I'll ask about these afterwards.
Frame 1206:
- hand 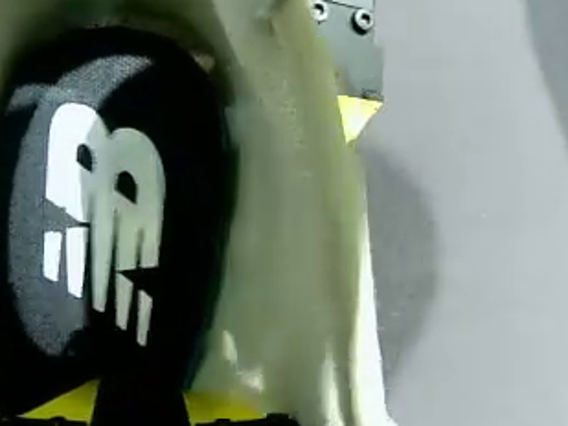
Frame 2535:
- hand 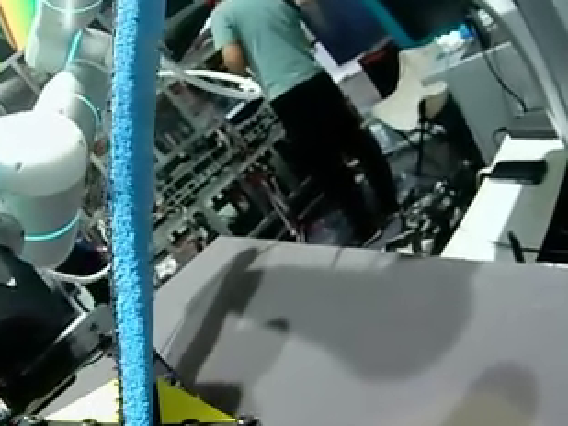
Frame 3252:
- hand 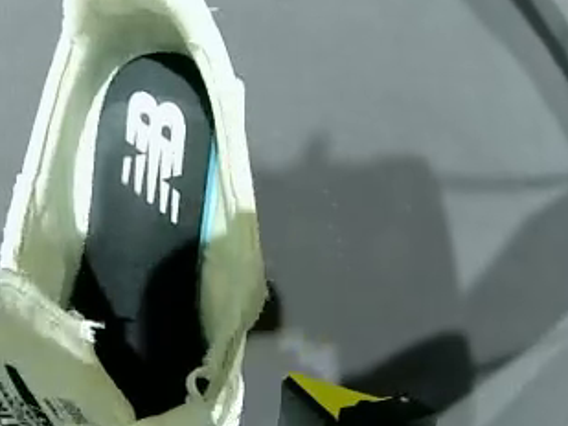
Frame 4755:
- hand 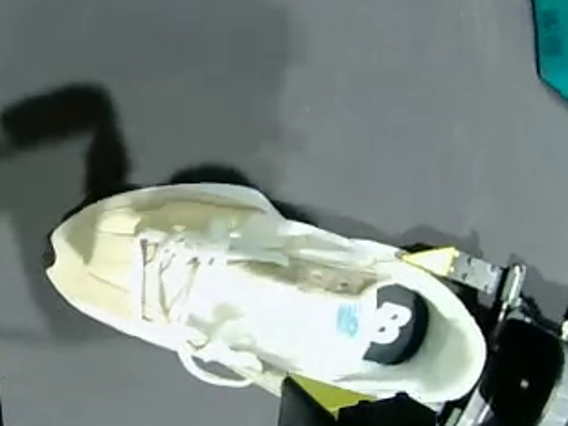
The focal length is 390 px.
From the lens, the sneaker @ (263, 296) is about 192 mm away.
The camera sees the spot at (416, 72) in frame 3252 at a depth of 258 mm.
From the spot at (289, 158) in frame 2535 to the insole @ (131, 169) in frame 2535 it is 2673 mm.
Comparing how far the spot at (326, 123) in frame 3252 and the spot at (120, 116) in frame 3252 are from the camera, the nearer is the spot at (120, 116) in frame 3252.
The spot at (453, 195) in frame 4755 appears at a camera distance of 313 mm.
